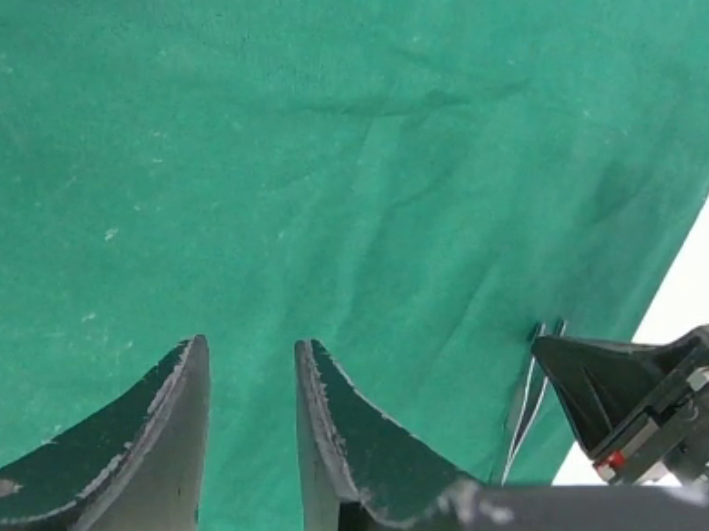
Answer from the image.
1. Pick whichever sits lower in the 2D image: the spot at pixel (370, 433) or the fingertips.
The spot at pixel (370, 433)
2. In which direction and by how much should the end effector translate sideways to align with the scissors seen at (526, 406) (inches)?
Right: 6.6 inches
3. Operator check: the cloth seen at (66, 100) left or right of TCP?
Left
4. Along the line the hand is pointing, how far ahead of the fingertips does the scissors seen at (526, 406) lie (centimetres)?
Around 15.0 centimetres
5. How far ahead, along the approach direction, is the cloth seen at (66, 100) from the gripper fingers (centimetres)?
Around 11.8 centimetres
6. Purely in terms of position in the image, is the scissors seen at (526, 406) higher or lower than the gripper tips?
Lower
